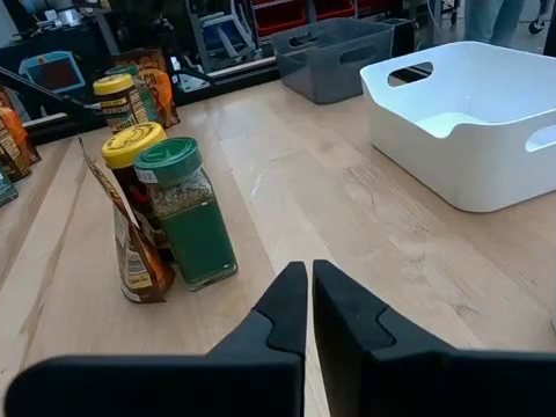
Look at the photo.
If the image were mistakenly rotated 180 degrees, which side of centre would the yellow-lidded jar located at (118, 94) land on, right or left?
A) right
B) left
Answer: A
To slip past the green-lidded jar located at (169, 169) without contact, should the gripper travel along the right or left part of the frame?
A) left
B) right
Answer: B
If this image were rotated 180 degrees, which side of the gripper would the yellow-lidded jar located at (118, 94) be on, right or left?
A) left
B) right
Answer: B
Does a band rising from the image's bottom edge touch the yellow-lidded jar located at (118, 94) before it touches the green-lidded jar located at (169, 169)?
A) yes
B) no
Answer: B
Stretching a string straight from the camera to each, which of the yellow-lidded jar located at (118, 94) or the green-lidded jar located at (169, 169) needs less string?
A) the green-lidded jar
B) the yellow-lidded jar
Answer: A
